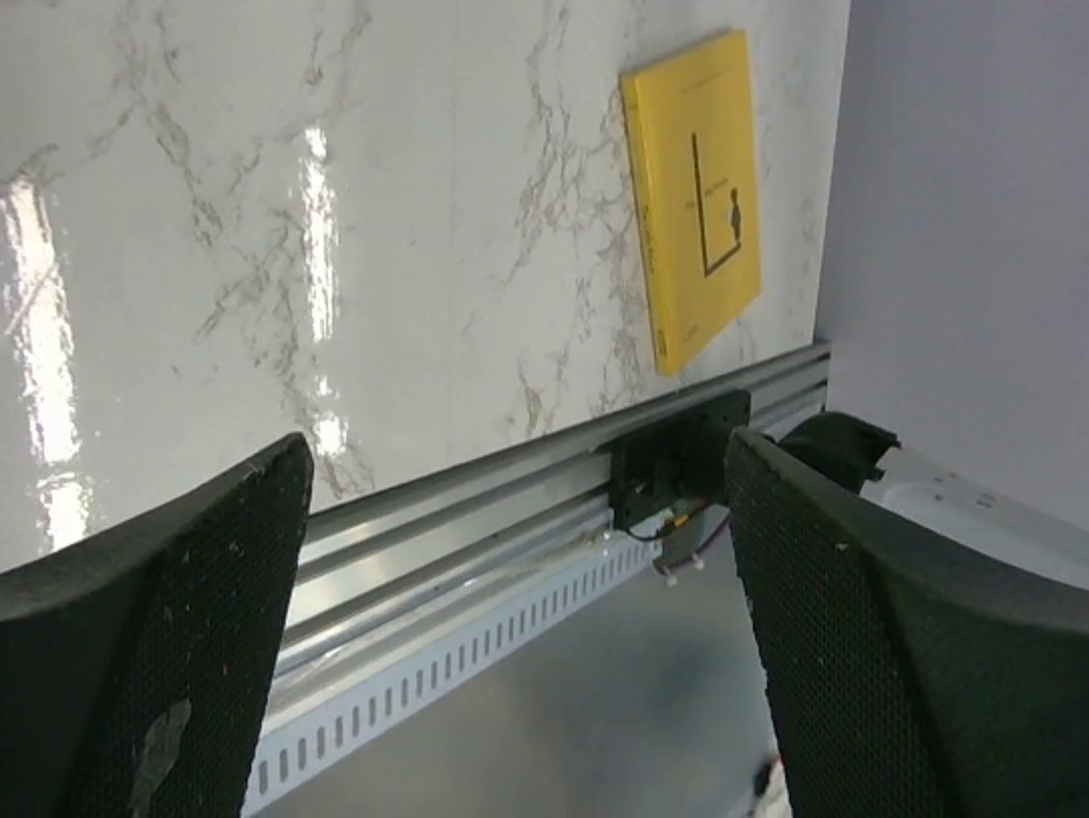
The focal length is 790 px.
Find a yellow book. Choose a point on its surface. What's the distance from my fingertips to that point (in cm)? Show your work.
Where the fingertips would meet: pixel (513, 435), depth ≈ 14.9 cm
Yellow book: pixel (687, 103), depth ≈ 52.7 cm
Ahead = object depth − fingertip depth = 52.7 − 14.9 = 37.8 cm
Right of the fingertips ≈ 11.2 cm
Down from the fingertips ≈ -17.5 cm
Total distance = √(ahead² + right² + down²) = √(37.8² + 11.2² + (-17.5)²) = 43.1 cm
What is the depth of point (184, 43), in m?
0.290
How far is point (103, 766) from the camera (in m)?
0.073
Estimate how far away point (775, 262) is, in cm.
71.2
